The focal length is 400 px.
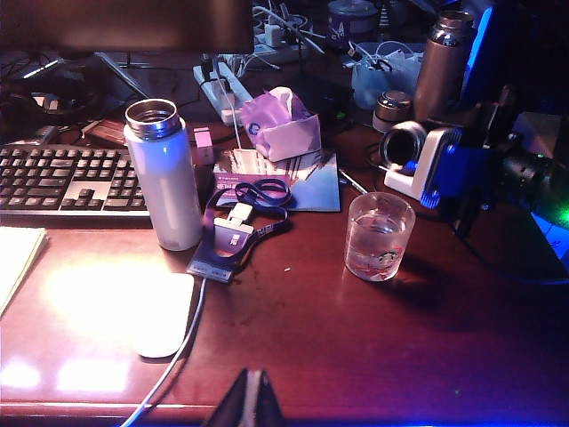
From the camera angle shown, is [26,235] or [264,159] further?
[264,159]

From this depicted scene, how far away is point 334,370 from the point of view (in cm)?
44.2

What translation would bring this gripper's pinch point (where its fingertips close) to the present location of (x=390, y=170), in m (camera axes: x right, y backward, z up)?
(0.117, -0.348, 0.086)

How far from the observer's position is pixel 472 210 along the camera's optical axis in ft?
1.419

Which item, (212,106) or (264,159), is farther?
(212,106)

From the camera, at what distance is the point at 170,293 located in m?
0.502

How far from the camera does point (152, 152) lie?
44.3 cm

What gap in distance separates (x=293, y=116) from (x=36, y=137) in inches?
17.21

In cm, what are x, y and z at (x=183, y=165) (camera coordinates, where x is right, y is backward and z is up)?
(-12.7, -47.4, 5.7)

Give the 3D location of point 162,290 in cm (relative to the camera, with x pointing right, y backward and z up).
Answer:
(-16.2, -50.5, -9.5)

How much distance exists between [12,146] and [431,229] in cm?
67.6

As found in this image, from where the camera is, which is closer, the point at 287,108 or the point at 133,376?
the point at 133,376

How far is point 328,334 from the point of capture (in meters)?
0.474

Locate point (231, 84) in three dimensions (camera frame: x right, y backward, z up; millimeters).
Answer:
(-127, -851, 275)

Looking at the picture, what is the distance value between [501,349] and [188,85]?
2.613 ft

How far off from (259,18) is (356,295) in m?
0.809

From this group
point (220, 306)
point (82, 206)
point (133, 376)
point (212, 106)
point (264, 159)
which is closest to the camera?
point (133, 376)

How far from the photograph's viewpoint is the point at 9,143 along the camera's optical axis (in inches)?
26.37

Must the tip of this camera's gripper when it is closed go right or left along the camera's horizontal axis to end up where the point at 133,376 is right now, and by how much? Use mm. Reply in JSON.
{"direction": "left", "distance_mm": 159}

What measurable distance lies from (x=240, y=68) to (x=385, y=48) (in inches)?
12.69

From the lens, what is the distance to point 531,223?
2.025 feet

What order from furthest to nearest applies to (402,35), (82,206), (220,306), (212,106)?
(402,35) → (212,106) → (82,206) → (220,306)

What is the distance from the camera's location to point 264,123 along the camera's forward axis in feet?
2.211

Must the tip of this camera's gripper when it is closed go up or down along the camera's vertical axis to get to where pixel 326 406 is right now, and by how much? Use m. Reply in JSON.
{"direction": "down", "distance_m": 0.159}

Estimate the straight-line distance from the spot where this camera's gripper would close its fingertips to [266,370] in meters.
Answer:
0.369

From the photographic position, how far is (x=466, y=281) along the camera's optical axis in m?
0.534

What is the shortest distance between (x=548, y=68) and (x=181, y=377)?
1002 mm
